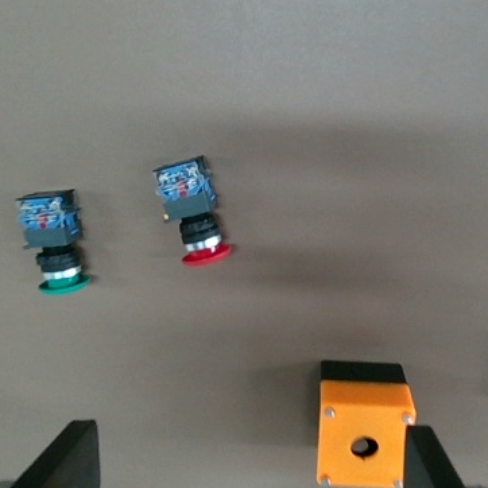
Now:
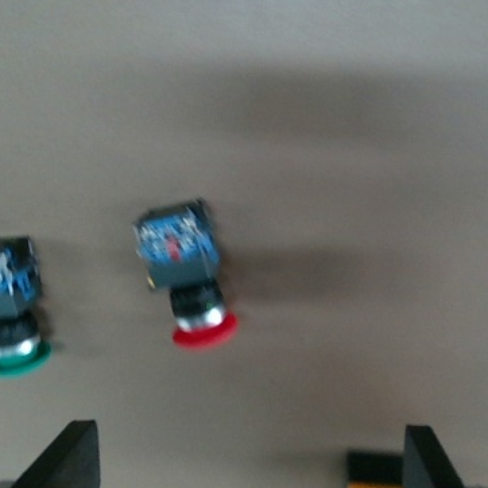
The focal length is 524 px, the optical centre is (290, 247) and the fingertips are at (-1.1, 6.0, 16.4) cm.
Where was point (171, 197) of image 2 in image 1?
[181, 156]
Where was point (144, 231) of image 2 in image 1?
[161, 176]
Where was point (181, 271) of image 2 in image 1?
[188, 204]
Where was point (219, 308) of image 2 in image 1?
[216, 236]
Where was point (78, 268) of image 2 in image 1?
[110, 214]
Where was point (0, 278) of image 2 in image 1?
[55, 216]
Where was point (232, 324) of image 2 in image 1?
[227, 248]
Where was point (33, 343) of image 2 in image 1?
[76, 270]
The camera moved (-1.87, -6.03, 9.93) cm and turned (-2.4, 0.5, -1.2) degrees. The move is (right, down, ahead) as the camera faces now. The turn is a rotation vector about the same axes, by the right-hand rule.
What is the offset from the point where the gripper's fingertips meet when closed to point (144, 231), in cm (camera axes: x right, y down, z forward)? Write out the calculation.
In image 1: (161, 176)
Lens distortion: small
Without the rotation = (161, 176) rotated by (2.4, -0.5, 1.2) degrees = (157, 151)
Disparity in y = 151 - 231 = -80 px
Pixels from centre = 151 - 247 = -96 px
Depth = (focal length * move down - pixels from centre * move ahead) / disparity = (524 * (-6.03) - (-96) * 9.93) / (-80) = (-3159.72 - (-953.28)) / (-80) = -2206.44 / (-80) = 27.6 cm
Right of the camera = (x - centre x) * depth / focal length = (144 - 290) * 27.6 / 524 = -7.7 cm
Down from the camera = (y - centre y) * depth / focal length = (231 - 247) * 27.6 / 524 = -0.8 cm
From the fingertips = (right, down, depth) - fingertips = (-7.7, -0.8, 27.6) - (-1.1, 6.0, 16.4) = (-6.6, -6.8, 11.2) cm
Between the fingers? no
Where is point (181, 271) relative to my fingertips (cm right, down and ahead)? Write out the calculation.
In image 1: (188, 204)
Lens distortion: small
Without the rotation = (188, 204) rotated by (2.4, -0.5, 1.2) degrees = (184, 180)
Disparity in y = 180 - 271 = -91 px
Pixels from centre = 180 - 247 = -67 px
Depth = (focal length * move down - pixels from centre * move ahead) / disparity = (524 * (-6.03) - (-67) * 9.93) / (-91) = (-3159.72 - (-665.31)) / (-91) = -2494.41 / (-91) = 27.4 cm
Right of the camera = (x - centre x) * depth / focal length = (181 - 290) * 27.4 / 524 = -5.7 cm
Down from the camera = (y - centre y) * depth / focal length = (271 - 247) * 27.4 / 524 = 1.3 cm
From the fingertips = (right, down, depth) - fingertips = (-5.7, 1.3, 27.4) - (-1.1, 6.0, 16.4) = (-4.6, -4.7, 11.0) cm
Between the fingers? no
